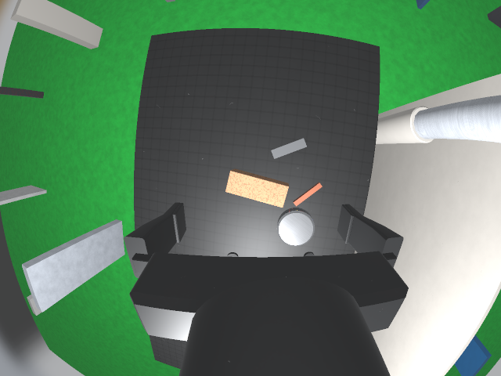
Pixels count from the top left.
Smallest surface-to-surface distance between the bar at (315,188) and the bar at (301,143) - 8 centimetres
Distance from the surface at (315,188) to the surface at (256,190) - 13 centimetres
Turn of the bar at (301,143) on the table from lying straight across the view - 22 deg
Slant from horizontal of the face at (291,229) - 0 deg
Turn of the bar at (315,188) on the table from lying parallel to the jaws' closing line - 40 deg
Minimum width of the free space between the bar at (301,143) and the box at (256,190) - 4 centimetres
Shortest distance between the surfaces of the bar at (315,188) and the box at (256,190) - 2 centimetres
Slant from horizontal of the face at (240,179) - 0 deg
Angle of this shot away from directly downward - 13 deg
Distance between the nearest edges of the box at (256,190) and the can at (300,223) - 2 centimetres
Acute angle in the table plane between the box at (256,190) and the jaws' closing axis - 13 deg
